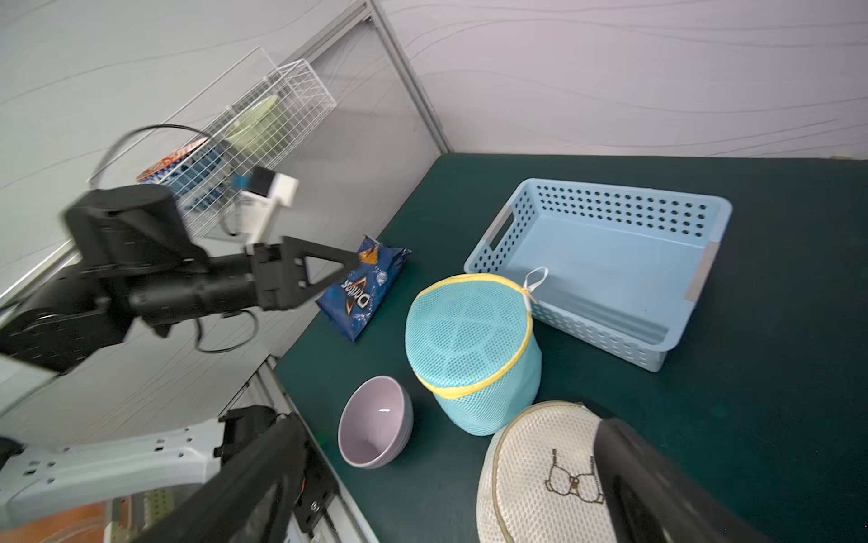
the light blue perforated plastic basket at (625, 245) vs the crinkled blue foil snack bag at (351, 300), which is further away the crinkled blue foil snack bag
